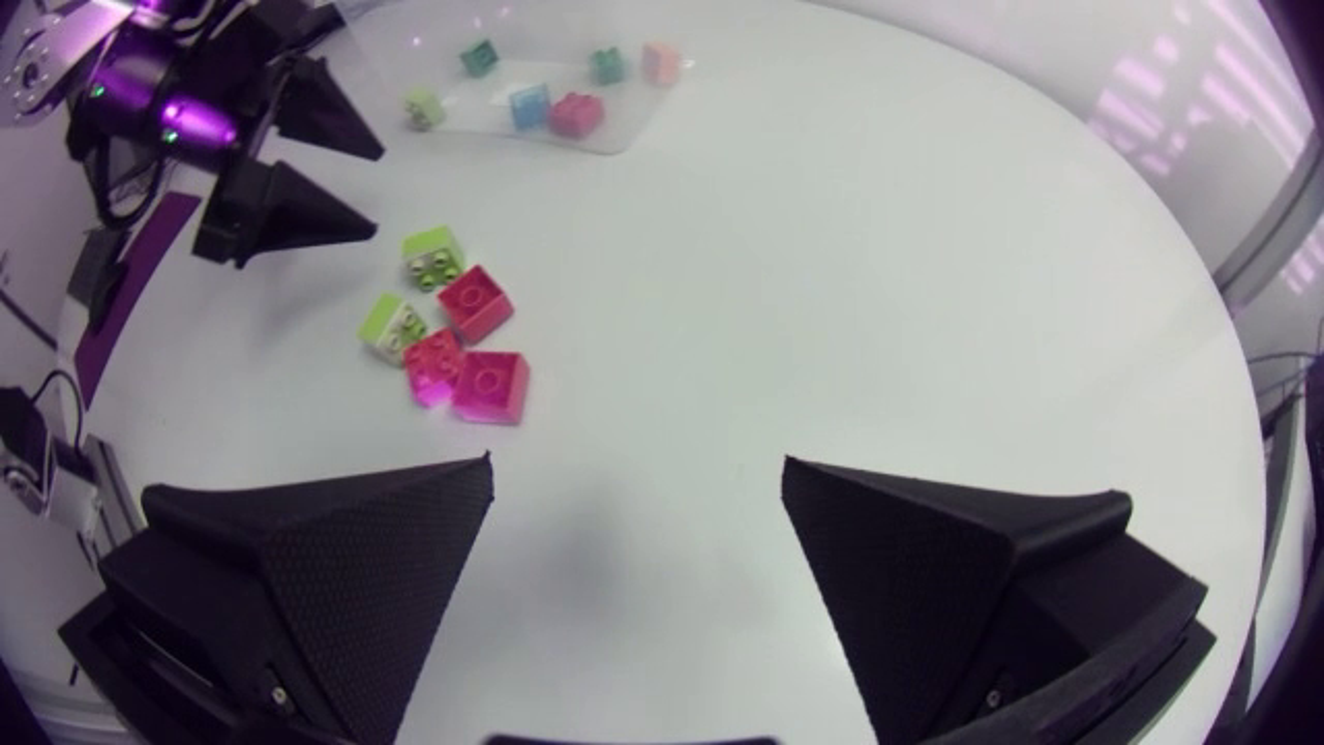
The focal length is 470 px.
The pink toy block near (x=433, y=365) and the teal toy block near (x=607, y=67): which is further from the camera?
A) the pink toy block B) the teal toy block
B
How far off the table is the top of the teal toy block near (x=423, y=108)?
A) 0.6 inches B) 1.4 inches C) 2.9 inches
B
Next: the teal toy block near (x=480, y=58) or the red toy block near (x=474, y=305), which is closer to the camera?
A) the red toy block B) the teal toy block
A
